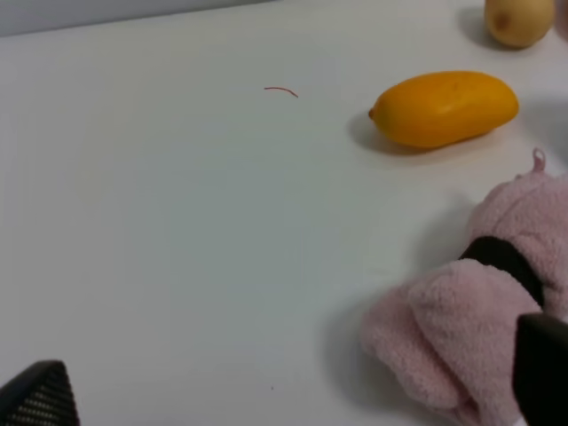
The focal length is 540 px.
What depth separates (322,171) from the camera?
0.463 meters

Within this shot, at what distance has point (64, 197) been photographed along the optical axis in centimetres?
47.5

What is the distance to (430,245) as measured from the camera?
0.395m

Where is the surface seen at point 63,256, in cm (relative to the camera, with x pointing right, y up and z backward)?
(-17.1, -3.8, -42.7)

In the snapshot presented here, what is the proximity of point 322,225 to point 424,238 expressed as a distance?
77 mm

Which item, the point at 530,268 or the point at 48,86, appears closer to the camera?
the point at 530,268

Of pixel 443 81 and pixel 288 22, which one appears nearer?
pixel 443 81

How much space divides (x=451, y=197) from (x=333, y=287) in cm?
12.3

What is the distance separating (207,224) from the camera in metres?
0.434

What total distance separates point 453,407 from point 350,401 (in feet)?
0.217

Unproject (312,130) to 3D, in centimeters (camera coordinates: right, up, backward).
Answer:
(2.9, 7.3, -50.3)

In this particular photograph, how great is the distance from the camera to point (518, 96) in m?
0.495

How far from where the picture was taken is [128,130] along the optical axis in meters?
0.533

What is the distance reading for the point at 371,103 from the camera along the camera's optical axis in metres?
0.519

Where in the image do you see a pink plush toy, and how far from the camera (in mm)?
(479, 311), 260 mm

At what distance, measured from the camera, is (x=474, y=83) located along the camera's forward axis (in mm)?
426

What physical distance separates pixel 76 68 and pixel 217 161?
0.246 m
